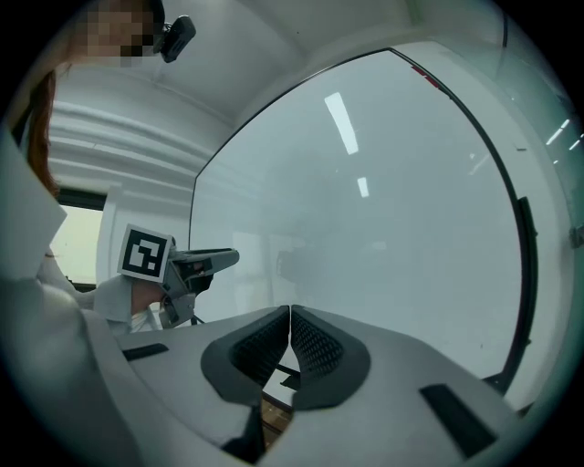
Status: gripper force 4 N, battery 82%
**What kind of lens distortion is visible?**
Strong fisheye curvature with dark corners

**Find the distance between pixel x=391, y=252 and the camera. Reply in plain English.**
I'd say 18.5cm.

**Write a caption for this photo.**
A fisheye view past gripper jaws shows a person in white holding a device in front of a large blank board.

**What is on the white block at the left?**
A black and white square marker

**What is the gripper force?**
4 N

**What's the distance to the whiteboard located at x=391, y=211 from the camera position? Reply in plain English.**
That's 18.9cm.

